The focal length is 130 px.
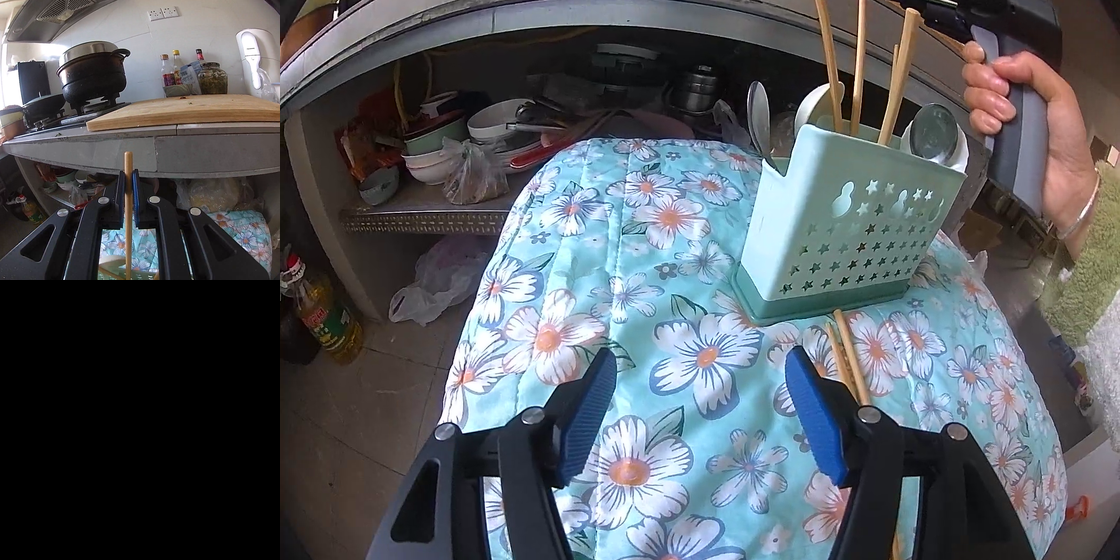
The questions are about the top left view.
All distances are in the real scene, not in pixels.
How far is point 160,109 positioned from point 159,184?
0.449 meters

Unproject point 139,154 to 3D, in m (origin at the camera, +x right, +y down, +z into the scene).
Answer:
(-0.001, 0.022, 0.202)

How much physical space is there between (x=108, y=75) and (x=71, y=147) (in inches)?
11.54

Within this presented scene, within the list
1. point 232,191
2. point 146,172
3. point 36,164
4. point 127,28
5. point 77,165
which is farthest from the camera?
point 36,164

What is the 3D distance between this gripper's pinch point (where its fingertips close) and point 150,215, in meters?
0.064

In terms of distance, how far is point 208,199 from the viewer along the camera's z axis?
0.355m

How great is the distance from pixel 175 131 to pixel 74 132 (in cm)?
20.4

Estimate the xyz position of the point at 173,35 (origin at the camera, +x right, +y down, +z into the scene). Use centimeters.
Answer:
(20.3, -57.5, 54.3)

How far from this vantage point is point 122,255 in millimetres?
227

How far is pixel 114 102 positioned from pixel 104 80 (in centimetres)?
11.5

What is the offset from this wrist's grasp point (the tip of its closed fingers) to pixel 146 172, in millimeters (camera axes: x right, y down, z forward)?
(22, 13, 81)

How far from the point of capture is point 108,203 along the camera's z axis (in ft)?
0.231

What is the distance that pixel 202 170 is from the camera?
175mm

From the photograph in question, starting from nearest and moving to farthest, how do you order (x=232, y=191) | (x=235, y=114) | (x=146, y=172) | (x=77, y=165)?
(x=235, y=114)
(x=146, y=172)
(x=77, y=165)
(x=232, y=191)

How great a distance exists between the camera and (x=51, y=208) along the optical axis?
2.670 ft

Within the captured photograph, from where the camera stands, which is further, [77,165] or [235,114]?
[77,165]

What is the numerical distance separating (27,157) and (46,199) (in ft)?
2.124

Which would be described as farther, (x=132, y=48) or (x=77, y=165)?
(x=132, y=48)

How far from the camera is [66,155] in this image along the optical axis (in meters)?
0.268

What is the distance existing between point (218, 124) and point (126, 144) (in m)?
0.138

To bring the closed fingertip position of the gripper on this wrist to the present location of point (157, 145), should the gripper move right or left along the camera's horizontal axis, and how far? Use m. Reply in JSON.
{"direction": "right", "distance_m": 0.036}

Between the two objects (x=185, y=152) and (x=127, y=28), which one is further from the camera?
(x=127, y=28)

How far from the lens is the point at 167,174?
0.198m

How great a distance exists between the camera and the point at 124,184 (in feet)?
0.314

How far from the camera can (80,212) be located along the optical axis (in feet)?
0.212

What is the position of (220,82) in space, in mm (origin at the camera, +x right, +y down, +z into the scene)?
(303, -210, 389)

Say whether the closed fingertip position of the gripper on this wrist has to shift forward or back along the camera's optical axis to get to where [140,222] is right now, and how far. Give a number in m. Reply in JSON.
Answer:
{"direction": "back", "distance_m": 0.066}
